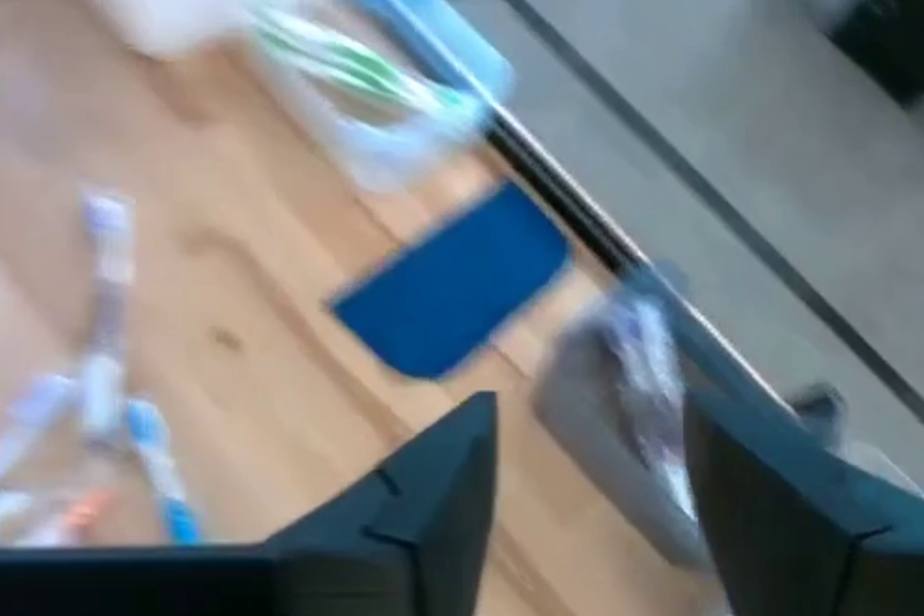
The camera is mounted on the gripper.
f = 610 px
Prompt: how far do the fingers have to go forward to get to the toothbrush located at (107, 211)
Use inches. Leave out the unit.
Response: 12.6

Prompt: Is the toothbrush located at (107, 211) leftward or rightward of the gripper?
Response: left

